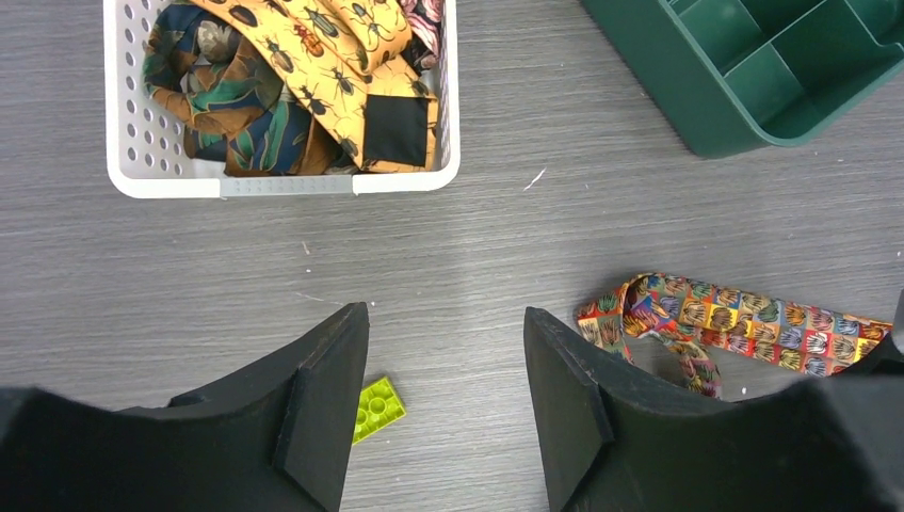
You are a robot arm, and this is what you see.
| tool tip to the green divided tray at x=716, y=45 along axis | 28.9 cm |
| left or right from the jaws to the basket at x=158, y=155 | left |
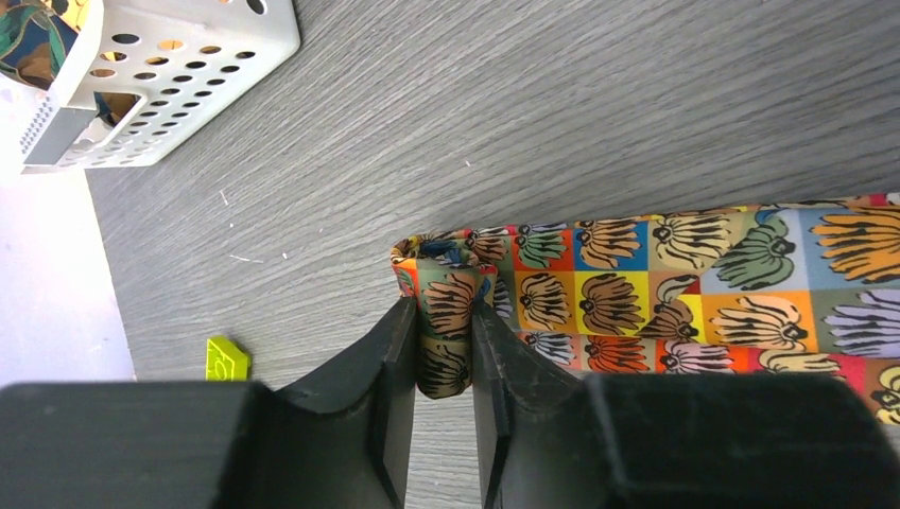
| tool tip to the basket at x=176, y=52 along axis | 9.9 cm |
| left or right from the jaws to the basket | left |
